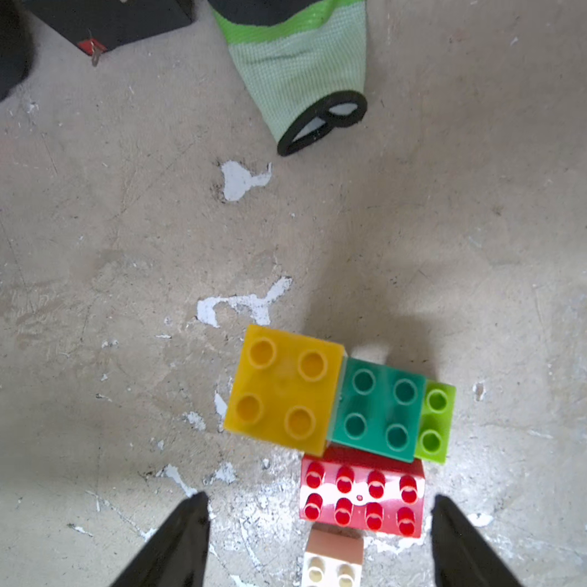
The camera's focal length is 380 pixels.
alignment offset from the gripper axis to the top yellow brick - left 1 centimeter; up 1 centimeter
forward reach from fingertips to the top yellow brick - 3 centimeters
